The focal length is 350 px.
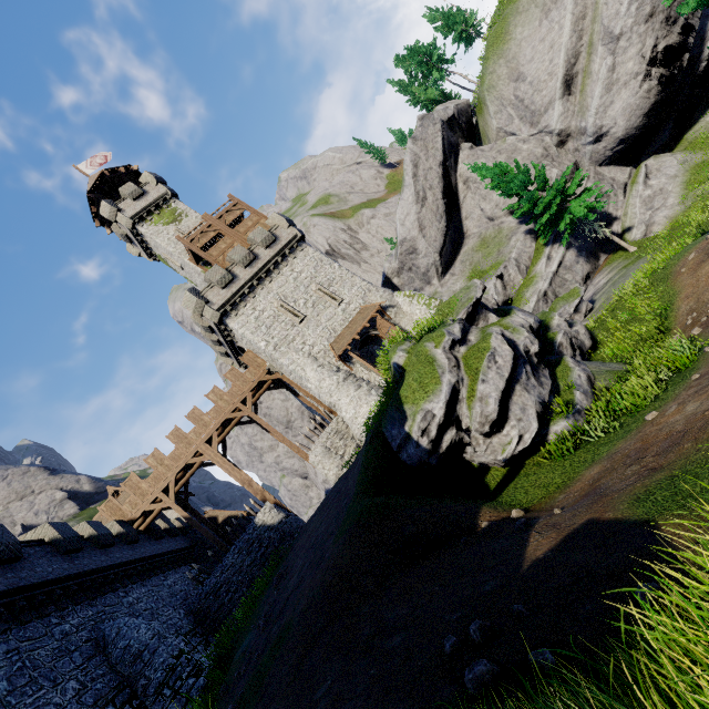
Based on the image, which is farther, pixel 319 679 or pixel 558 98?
pixel 558 98

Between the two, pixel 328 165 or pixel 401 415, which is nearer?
pixel 401 415

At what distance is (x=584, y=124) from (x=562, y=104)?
267cm

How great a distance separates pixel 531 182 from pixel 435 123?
13.0 meters

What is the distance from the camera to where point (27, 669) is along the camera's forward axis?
37.6 feet

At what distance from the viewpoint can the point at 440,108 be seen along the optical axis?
117 ft

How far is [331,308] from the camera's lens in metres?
28.3

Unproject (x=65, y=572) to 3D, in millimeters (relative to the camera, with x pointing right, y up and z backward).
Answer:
(-13089, -9873, -16078)

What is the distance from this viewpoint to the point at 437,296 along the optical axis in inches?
1345

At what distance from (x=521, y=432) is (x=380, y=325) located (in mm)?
17458

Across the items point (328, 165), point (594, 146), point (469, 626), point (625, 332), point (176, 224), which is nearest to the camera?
point (469, 626)

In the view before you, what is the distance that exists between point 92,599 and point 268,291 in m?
21.1

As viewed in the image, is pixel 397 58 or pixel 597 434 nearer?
pixel 597 434

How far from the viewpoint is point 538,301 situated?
2739 cm

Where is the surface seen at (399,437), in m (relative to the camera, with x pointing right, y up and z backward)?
(1.47, -2.71, -11.62)

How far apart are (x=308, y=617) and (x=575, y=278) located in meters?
29.3

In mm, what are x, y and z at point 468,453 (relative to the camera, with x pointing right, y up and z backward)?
(3691, -3223, -11523)

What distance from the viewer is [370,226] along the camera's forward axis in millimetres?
56406

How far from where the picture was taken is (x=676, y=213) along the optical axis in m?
26.7

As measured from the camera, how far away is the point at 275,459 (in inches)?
2601

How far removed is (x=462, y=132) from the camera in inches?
1417

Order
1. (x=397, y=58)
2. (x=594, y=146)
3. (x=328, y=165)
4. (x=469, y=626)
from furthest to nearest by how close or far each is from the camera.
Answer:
(x=328, y=165) > (x=397, y=58) > (x=594, y=146) > (x=469, y=626)

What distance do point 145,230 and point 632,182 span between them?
141ft
